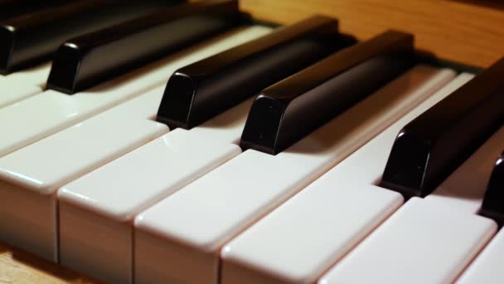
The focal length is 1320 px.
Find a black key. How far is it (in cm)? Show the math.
Location: (245, 71)
Opposite edges: (157, 112), (336, 27)
Size in pixels = √((336 − 157)² + (112 − 27)²) = 198 px
Real size ≈ 5.2 cm
Distance = focal length × real size / size in pixels = 1320 × 5.2 / 198 = 34.7 cm
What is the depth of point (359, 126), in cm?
33.1
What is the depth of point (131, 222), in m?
0.28
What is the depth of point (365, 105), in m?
0.34
